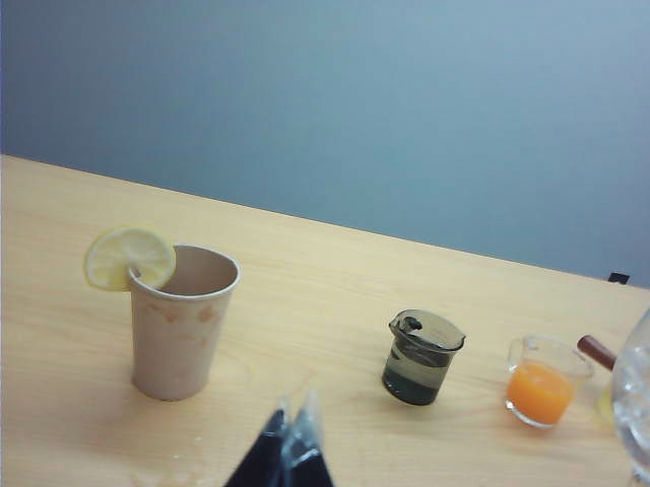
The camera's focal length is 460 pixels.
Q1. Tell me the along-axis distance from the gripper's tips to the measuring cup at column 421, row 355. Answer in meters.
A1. 0.217 m

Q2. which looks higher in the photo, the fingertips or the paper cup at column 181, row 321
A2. the paper cup at column 181, row 321

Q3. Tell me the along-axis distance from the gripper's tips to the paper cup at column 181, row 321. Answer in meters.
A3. 0.170 m

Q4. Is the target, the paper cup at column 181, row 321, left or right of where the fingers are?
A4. left

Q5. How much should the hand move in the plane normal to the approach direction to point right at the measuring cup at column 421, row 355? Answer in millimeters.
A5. right: 78 mm, then down: 178 mm

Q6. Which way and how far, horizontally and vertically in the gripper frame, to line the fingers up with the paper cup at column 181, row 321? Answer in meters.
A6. left: 0.090 m, then down: 0.107 m

